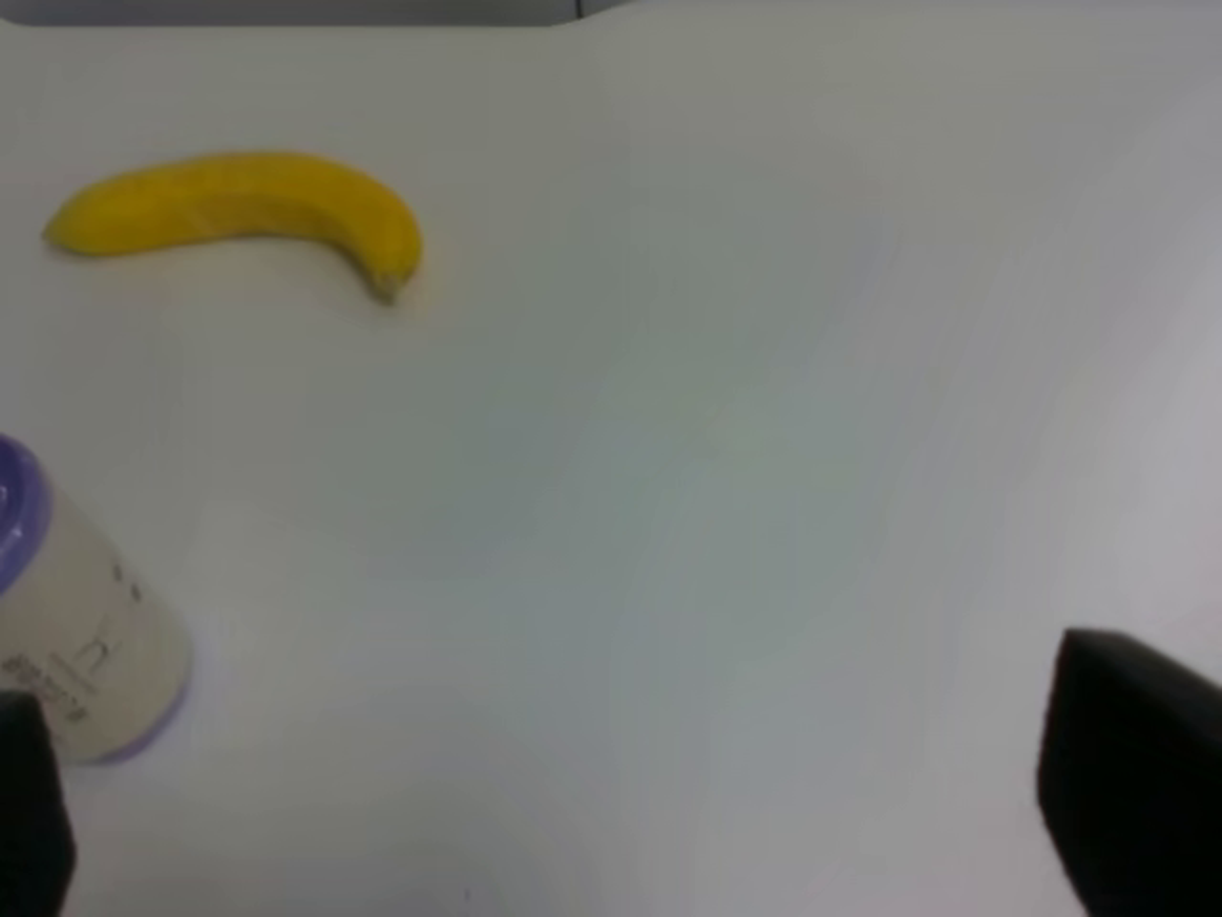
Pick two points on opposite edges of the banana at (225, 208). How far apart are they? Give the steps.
True span ≈ 15.7 cm
Endpoints: (85, 188), (421, 238)
Apparent span = √((421 − 85)² + (238 − 188)²) = 340 px
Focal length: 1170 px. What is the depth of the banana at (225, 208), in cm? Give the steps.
Distance from the camera = focal length × true span ÷ apparent span = 1170 × 15.7 ÷ 340 = 54.0 cm
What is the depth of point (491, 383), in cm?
47.4
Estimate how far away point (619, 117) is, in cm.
56.2
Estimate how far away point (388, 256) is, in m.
0.49
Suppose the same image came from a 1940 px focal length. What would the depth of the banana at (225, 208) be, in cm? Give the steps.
Distance from the camera = focal length × true span ÷ apparent span = 1940 × 15.7 ÷ 340 = 89.6 cm
